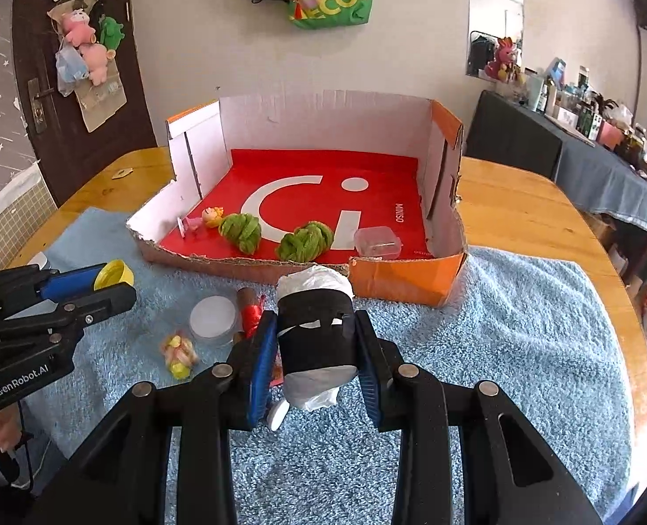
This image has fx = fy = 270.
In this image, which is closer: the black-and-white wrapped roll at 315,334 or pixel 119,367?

The black-and-white wrapped roll at 315,334

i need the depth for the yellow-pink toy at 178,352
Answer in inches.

About 6.1 inches

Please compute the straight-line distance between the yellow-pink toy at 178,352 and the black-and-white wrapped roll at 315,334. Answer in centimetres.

About 11.2 centimetres

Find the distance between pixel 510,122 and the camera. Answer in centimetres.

About 72.0 centimetres

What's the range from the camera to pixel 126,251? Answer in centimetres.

About 24.0 centimetres

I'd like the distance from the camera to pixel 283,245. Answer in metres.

About 0.202 metres

